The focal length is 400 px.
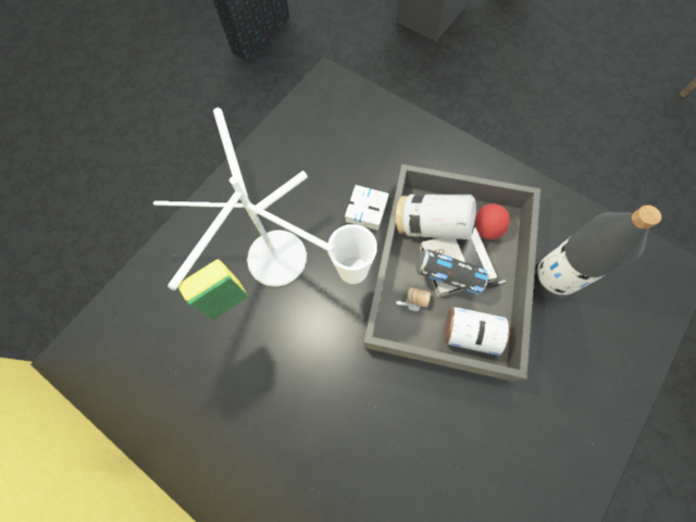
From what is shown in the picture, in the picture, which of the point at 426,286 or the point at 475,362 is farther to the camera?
the point at 426,286

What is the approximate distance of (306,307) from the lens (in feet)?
2.786

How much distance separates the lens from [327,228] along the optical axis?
91.1cm

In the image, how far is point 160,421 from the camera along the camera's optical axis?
778mm

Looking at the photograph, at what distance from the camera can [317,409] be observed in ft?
2.552

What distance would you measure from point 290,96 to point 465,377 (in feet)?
2.667

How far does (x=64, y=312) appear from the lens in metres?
1.532

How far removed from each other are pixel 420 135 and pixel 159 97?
4.836 feet

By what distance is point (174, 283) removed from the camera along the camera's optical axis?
493 millimetres

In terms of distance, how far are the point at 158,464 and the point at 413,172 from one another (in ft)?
2.561

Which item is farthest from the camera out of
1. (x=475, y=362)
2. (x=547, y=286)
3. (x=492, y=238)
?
(x=492, y=238)

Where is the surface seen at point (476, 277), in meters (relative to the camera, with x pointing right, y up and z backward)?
(0.248, -0.032, -0.763)

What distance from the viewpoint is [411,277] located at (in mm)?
862

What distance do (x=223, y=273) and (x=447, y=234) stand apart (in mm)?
467

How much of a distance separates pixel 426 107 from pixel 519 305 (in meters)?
1.300

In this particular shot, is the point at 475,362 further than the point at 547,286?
No

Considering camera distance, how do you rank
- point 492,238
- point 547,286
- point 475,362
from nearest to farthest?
point 475,362 → point 547,286 → point 492,238

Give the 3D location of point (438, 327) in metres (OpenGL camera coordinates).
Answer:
(0.189, -0.139, -0.823)

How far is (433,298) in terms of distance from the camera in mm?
845

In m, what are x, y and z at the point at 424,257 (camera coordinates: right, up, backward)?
(0.147, 0.007, -0.759)

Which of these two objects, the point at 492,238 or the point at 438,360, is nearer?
the point at 438,360

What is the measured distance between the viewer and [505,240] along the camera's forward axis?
2.907 ft

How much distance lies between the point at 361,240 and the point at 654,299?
2.177 ft
